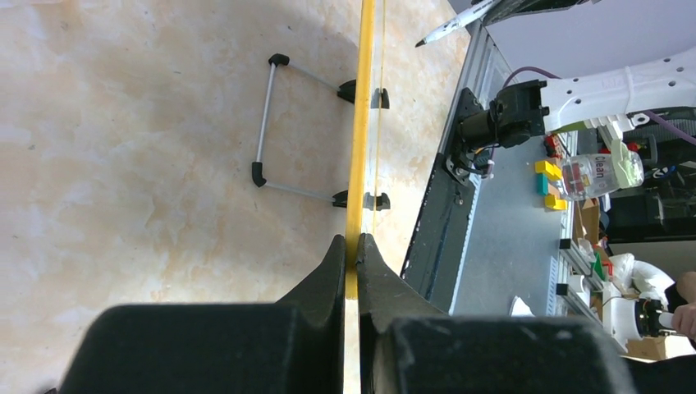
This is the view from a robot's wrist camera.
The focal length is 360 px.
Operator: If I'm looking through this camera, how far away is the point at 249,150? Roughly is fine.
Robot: 0.37 m
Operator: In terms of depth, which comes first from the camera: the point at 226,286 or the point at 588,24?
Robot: The point at 226,286
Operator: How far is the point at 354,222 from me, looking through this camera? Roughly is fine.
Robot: 0.15 m
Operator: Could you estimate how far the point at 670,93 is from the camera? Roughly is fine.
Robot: 0.45 m
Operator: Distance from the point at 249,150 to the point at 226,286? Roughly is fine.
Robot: 0.14 m
